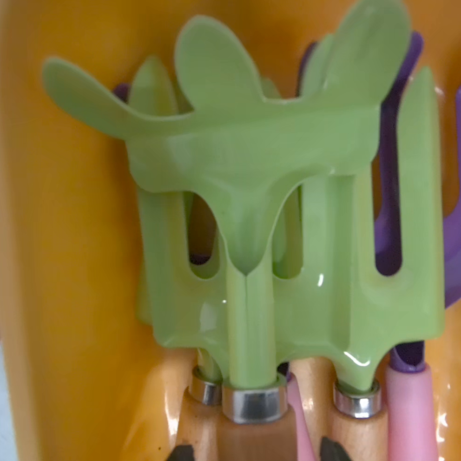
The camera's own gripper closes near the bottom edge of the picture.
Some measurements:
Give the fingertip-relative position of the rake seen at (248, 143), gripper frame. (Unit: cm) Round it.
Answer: Should be 0 cm right, 8 cm up and 2 cm forward.
